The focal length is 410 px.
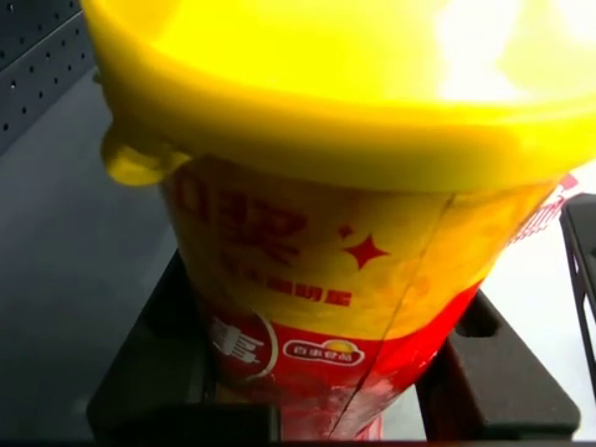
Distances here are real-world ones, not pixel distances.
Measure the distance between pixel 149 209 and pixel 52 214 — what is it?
2.66 inches

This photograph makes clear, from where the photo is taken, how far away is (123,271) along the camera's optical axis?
250 millimetres

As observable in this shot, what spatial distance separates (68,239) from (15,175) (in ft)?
0.293

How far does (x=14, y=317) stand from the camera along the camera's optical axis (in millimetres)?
222

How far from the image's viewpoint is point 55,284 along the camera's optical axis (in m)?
0.239

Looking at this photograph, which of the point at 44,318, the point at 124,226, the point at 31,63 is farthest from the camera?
the point at 31,63

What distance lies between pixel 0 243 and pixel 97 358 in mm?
115

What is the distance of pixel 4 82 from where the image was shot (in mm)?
307

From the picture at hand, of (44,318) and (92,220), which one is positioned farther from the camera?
(92,220)

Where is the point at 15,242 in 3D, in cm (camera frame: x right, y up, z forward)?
(-18.8, -1.3, 25.8)

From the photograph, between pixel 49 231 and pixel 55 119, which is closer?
pixel 49 231

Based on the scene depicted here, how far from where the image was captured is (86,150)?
12.89 inches

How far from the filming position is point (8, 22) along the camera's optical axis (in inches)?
11.88

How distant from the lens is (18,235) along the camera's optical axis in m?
0.262

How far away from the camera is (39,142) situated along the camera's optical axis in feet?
1.087

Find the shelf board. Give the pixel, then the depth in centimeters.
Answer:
[4, 286], 23.5 centimeters

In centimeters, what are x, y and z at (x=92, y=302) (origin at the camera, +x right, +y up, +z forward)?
(-12.3, -4.7, 23.4)

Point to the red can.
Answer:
(302, 248)
